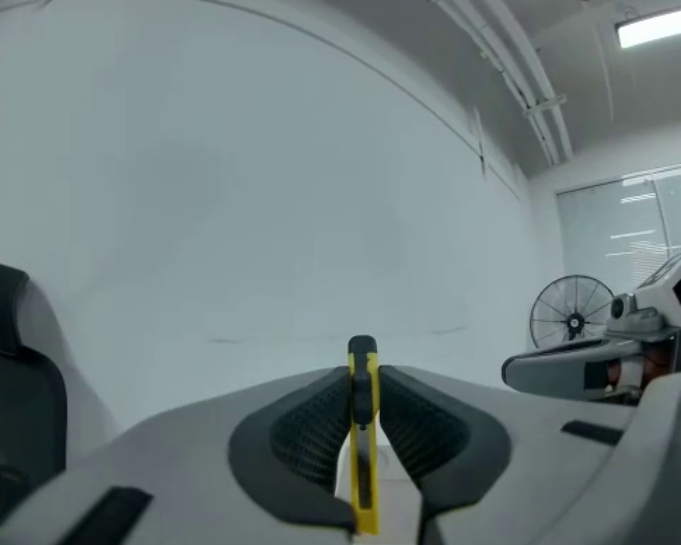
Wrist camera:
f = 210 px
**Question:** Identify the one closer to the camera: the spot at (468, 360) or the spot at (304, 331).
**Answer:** the spot at (304, 331)

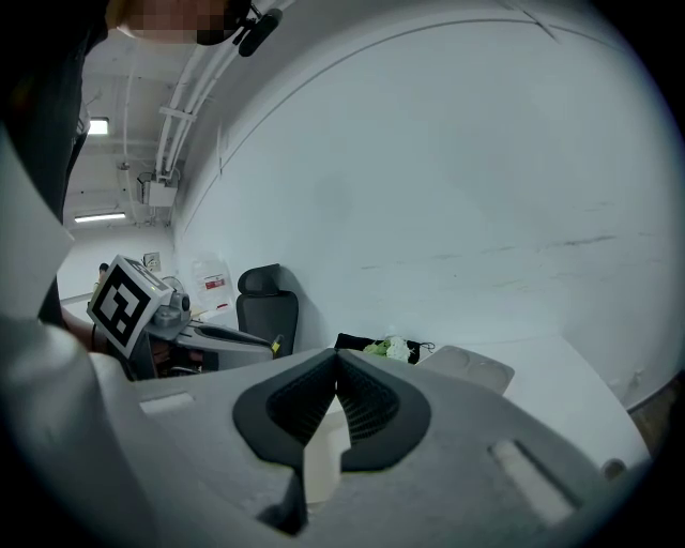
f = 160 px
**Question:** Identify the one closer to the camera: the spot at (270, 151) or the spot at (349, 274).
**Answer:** the spot at (349, 274)

